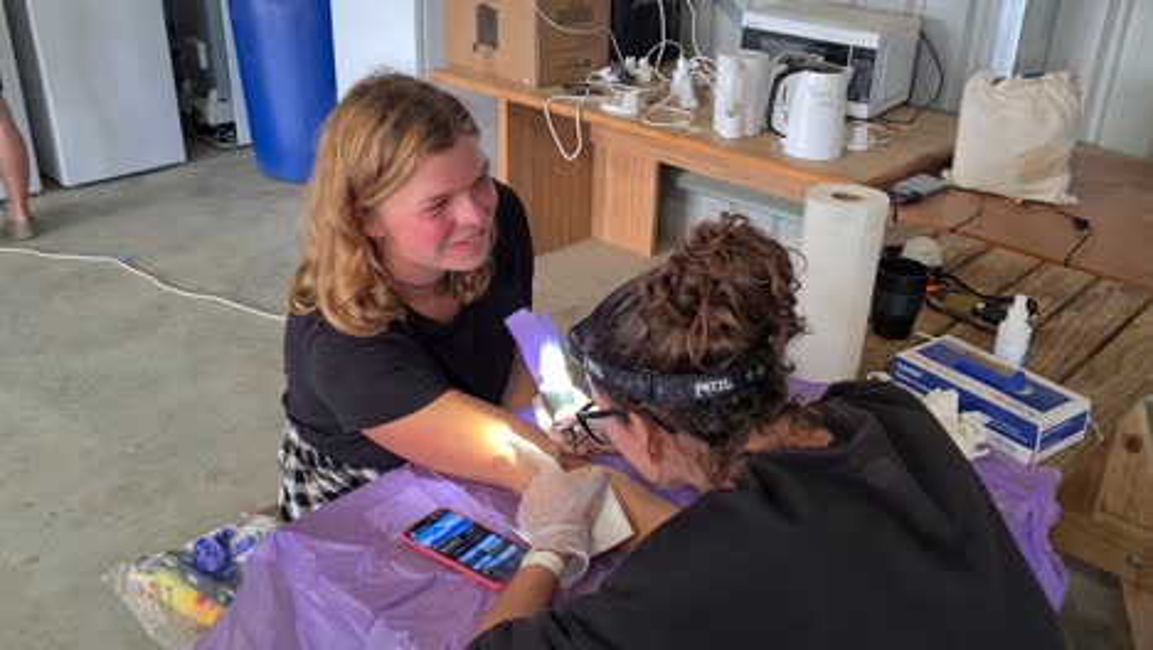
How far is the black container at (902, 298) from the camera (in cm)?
156.3
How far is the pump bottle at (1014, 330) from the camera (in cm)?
145.7
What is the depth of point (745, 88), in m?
2.574
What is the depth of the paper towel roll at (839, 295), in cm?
145.2
